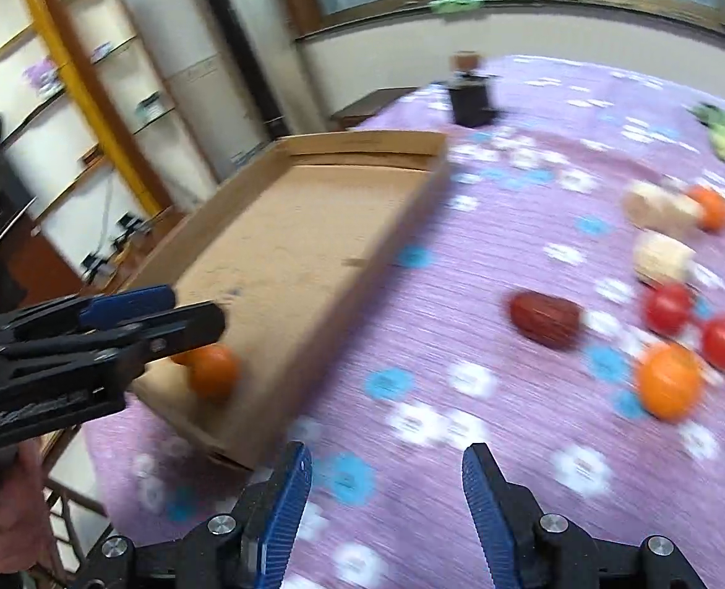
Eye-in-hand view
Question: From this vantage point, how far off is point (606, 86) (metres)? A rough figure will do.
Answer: 0.44m

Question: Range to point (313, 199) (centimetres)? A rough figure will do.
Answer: 35cm

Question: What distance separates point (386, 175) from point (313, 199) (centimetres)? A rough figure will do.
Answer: 7cm

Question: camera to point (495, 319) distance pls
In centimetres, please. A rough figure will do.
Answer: 21cm

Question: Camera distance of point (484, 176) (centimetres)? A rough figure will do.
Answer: 32cm

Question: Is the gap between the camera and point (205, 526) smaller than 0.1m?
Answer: yes

